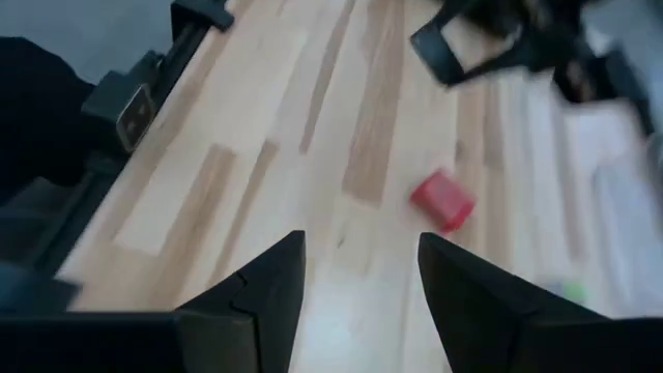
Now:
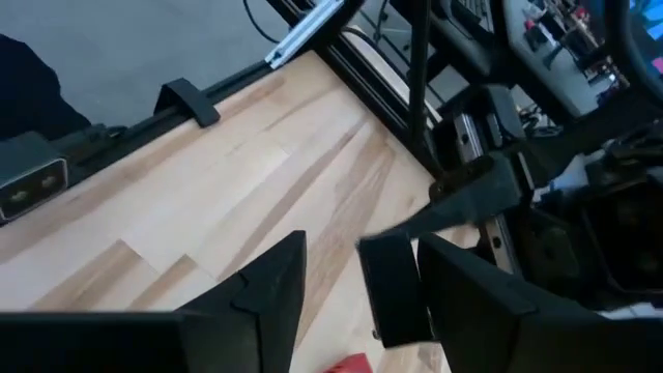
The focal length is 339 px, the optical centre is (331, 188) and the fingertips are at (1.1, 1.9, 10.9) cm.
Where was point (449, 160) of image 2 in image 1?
out of view
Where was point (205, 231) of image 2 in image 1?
[272, 117]
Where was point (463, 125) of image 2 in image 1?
out of view
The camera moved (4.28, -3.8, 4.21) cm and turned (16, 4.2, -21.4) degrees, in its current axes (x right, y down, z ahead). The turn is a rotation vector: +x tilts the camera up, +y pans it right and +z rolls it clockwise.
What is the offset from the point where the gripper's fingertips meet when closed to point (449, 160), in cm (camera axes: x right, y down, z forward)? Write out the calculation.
Match in image 1: out of view, so can't triangulate
Depth ≈ 20.6 cm
Right of the camera = (x − centre x) × depth / focal length = (449 − 331) × 20.6 / 339 = 7.2 cm
Down from the camera = (y − centre y) × depth / focal length = (160 − 188) × 20.6 / 339 = -1.7 cm
From the fingertips = (right, down, depth) − fingertips = (7.2, -1.7, 20.6) − (1.1, 1.9, 10.9) = (6.1, -3.6, 9.7) cm
Is that point where the fingertips would close? no
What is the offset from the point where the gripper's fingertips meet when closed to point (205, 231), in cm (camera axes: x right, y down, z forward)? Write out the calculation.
Match in image 1: (272, 117)
Lens distortion: small
Without the rotation = (272, 117) rotated by (-16, -4.2, 21.4) degrees = (261, 189)
Shift in x = 261 − 205 = 56 px
Pixels from centre = 261 − 331 = -70 px
Depth = (focal length × move right − pixels from centre × move ahead) / shift = (339 × 4.28 − (-70) × 4.21) / 56 = (1450.92 − (-294.7)) / 56 = 1745.62 / 56 = 31.2 cm
Right of the camera = (x − centre x) × depth / focal length = (205 − 331) × 31.2 / 339 = -11.6 cm
Down from the camera = (y − centre y) × depth / focal length = (231 − 188) × 31.2 / 339 = 4.0 cm
From the fingertips = (right, down, depth) − fingertips = (-11.6, 4.0, 31.2) − (1.1, 1.9, 10.9) = (-12.7, 2.1, 20.3) cm
Is that point where the fingertips would close? no
